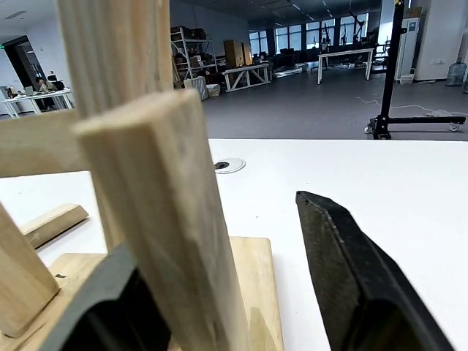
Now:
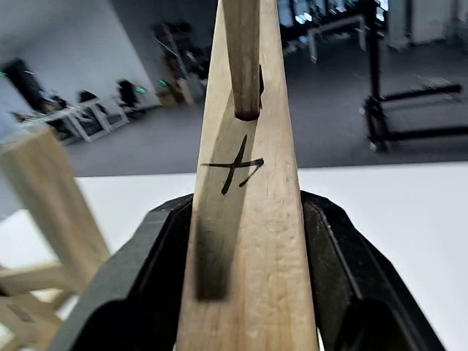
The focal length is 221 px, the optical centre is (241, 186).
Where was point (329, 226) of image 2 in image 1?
on the gripper
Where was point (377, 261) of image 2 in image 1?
on the gripper
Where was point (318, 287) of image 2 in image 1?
on the gripper
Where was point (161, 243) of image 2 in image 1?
on the gripper
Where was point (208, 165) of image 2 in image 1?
moved
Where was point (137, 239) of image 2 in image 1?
on the gripper
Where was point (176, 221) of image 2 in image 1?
on the gripper
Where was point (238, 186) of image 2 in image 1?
out of view
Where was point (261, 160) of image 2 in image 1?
out of view
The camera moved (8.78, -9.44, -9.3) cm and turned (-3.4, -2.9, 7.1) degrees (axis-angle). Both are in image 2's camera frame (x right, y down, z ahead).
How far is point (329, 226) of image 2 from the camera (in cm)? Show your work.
In image 1: it moves with the camera, so can't triangulate
Estimated depth ≈ 6.7 cm
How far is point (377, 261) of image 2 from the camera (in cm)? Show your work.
In image 1: it moves with the camera, so can't triangulate
Estimated depth ≈ 5.6 cm
